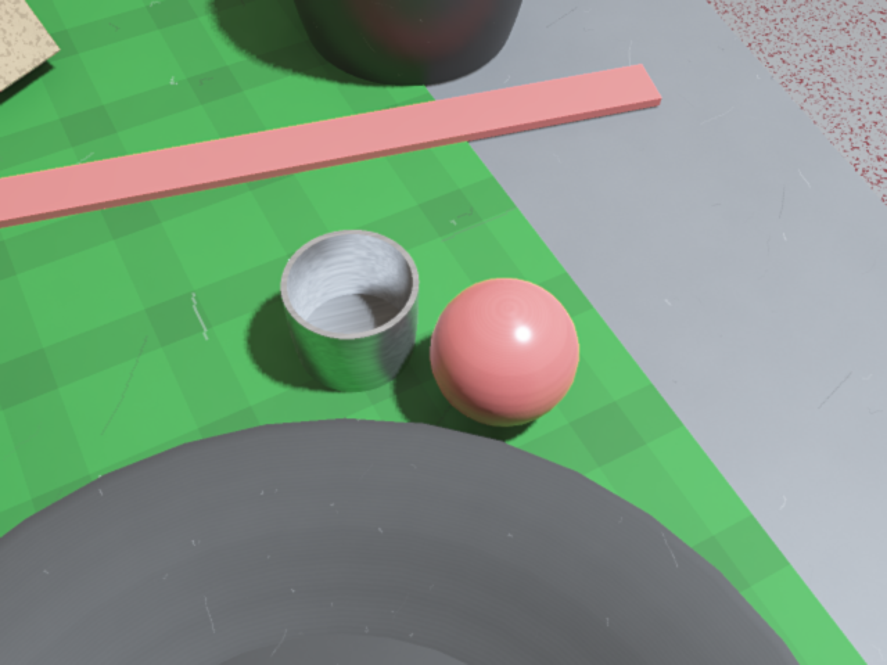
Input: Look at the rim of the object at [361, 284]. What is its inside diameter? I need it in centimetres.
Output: Around 3.4 cm
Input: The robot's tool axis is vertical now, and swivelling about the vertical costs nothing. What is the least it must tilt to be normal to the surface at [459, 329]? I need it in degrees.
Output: Around 41°
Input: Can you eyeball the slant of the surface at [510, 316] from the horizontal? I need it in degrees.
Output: Around 8°
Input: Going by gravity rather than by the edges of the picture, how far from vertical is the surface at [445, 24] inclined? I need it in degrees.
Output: Around 6°
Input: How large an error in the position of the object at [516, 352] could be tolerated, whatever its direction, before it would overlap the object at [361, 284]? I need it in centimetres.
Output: Around 0.6 cm
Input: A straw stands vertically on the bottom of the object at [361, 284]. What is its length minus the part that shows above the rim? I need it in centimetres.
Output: Around 2.6 cm
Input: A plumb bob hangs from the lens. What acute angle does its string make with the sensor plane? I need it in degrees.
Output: Around 55°
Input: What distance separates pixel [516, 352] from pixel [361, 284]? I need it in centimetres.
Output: Around 6.8 cm
